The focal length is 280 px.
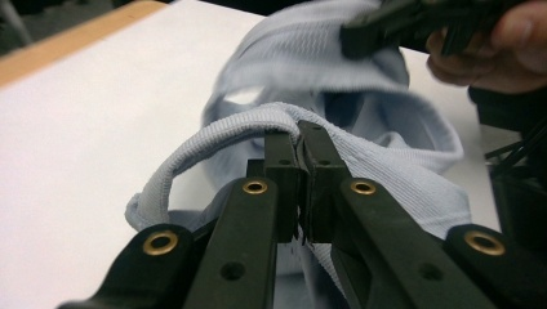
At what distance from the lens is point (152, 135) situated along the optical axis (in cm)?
27.2

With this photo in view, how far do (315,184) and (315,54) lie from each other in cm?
9.2

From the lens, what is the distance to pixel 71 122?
27.4cm

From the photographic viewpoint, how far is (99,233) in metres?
0.200

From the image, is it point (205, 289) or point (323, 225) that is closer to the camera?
point (205, 289)

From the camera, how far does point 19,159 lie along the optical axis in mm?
239

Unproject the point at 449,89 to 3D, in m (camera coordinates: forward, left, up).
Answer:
(0.378, -0.239, 0.089)

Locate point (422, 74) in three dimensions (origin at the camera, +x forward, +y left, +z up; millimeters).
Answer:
(402, -215, 117)

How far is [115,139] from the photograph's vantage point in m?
0.264

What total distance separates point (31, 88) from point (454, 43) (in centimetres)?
39.7

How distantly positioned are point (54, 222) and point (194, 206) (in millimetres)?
100

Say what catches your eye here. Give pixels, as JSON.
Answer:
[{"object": "cloth", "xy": [213, 138]}]

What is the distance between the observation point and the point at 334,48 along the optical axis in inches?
5.88

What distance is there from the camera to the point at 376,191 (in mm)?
73

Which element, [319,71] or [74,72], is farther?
[74,72]

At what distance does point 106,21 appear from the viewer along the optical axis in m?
0.478

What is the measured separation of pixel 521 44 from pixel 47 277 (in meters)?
0.306

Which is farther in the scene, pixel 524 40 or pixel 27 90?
pixel 27 90
